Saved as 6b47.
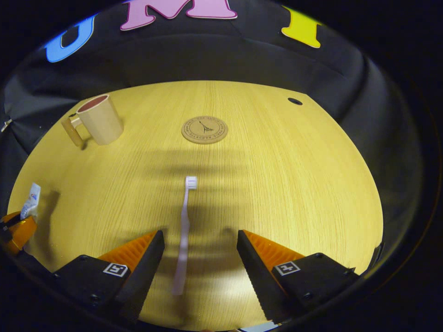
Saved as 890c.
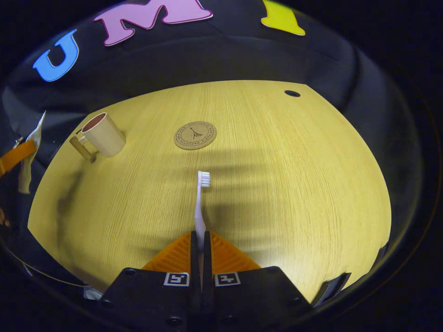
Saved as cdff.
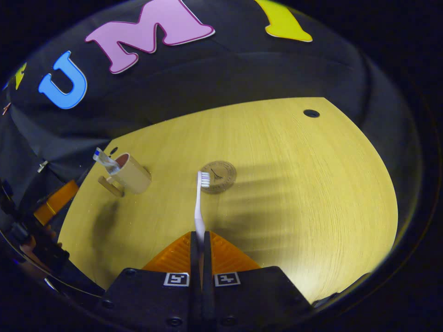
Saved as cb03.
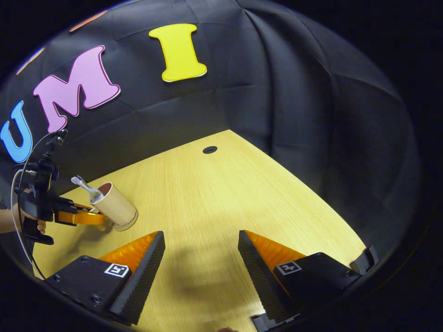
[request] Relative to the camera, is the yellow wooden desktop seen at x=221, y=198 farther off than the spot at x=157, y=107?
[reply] no
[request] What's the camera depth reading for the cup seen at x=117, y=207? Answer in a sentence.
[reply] Along the camera's viewing axis, the cup seen at x=117, y=207 is 25.1 cm out.
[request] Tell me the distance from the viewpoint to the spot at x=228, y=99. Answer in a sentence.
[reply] Seen from the camera, the spot at x=228, y=99 lies at a depth of 52.4 cm.
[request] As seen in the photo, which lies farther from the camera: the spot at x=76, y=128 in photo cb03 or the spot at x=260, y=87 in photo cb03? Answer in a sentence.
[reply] Given the spot at x=76, y=128 in photo cb03 and the spot at x=260, y=87 in photo cb03, the farther one from the lens is the spot at x=260, y=87 in photo cb03.
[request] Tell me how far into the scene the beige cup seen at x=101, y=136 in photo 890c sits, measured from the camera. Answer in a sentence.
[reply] The beige cup seen at x=101, y=136 in photo 890c has a depth from the camera of 23.7 cm.
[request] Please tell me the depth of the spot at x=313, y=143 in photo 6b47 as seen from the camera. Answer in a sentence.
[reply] The depth at the spot at x=313, y=143 in photo 6b47 is 29.8 cm.
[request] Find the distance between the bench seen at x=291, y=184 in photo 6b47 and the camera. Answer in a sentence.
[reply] Looking through the camera, the bench seen at x=291, y=184 in photo 6b47 is about 22.5 cm away.
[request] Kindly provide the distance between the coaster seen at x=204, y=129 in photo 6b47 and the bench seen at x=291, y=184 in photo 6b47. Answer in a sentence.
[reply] As the crow flies, the coaster seen at x=204, y=129 in photo 6b47 to the bench seen at x=291, y=184 in photo 6b47 is 19.7 cm.
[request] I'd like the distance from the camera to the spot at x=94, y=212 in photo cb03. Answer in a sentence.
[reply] Measured from the camera, the spot at x=94, y=212 in photo cb03 is 22.4 cm away.
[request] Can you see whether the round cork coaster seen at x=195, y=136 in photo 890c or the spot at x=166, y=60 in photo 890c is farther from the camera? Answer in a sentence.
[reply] Of the pair the round cork coaster seen at x=195, y=136 in photo 890c and the spot at x=166, y=60 in photo 890c, the one farther out is the spot at x=166, y=60 in photo 890c.
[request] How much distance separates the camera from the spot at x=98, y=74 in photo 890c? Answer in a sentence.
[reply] The picture puts the spot at x=98, y=74 in photo 890c at a depth of 31.1 cm.
